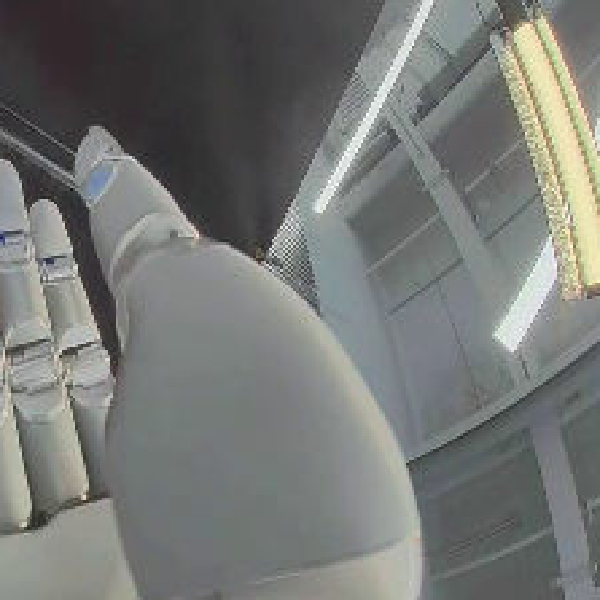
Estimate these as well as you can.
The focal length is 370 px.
**What's farther from the viewpoint: the spot at pixel [447, 208] or the spot at pixel [450, 111]?**
the spot at pixel [450, 111]

**How far from the camera would you say the spot at pixel [434, 587] is?**
about 2.08 metres

**Which one is more distant from the lens: the spot at pixel [461, 340] or the spot at pixel [138, 71]?**
the spot at pixel [461, 340]

